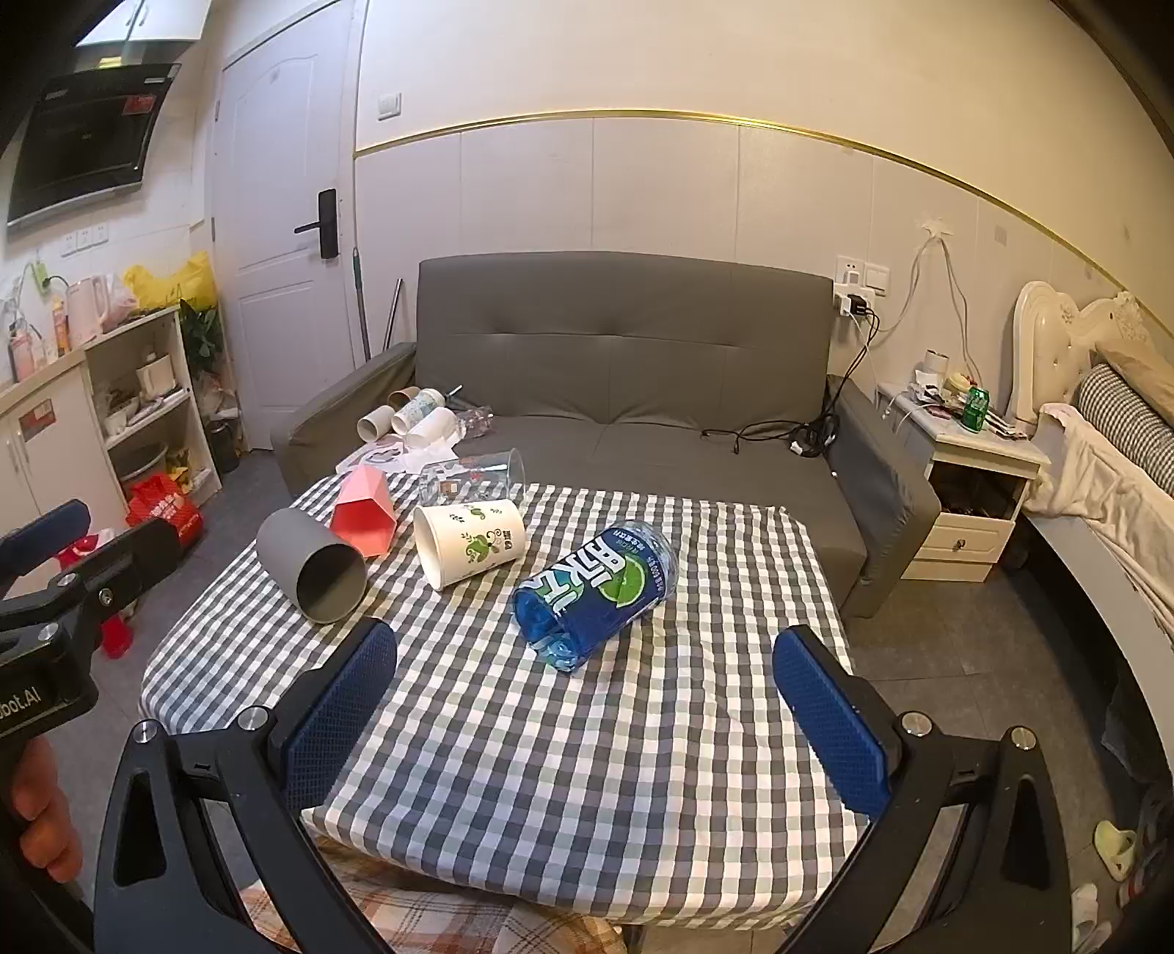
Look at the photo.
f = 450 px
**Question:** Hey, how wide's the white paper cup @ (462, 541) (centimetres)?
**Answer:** Around 5.8 centimetres across.

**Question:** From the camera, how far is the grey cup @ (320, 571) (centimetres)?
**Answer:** About 34.8 centimetres.

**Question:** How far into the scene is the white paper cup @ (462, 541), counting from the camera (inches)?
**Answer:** 13.5 inches from the camera.

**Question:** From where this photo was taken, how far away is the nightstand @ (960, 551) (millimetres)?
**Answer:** The nightstand @ (960, 551) sits about 981 millimetres away.

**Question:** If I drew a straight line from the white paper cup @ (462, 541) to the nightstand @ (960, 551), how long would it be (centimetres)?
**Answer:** About 135.3 centimetres, straight-line.

